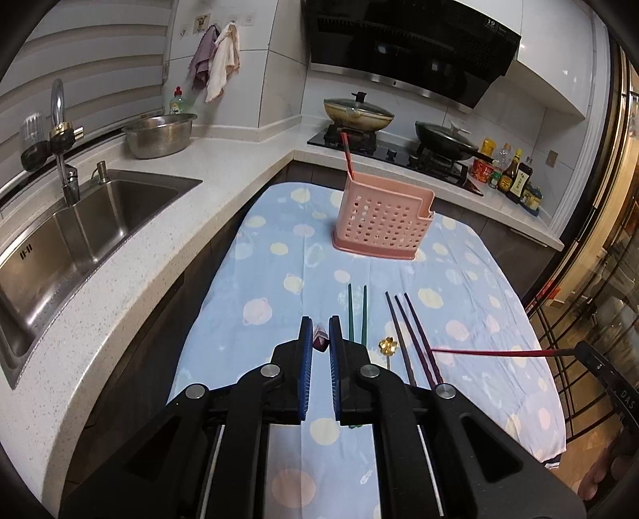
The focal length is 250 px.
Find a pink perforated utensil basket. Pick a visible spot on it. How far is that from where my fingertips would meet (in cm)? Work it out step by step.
Where the fingertips would meet: pixel (319, 322), depth ≈ 13.1 cm
Pink perforated utensil basket: pixel (384, 218), depth ≈ 44.0 cm
Forward = object depth − fingertip depth = 44.0 − 13.1 = 30.9 cm
Right of the fingertips ≈ 12.0 cm
Down from the fingertips ≈ -10.9 cm
Distance = √(forward² + right² + down²) = √(30.9² + 12.0² + (-10.9)²) = 34.9 cm
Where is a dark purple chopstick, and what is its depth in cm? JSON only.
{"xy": [429, 352], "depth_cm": 33.1}
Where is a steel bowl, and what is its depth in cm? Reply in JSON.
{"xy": [151, 137], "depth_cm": 54.9}
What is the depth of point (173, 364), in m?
0.337
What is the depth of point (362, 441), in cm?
22.2
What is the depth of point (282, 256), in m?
0.438
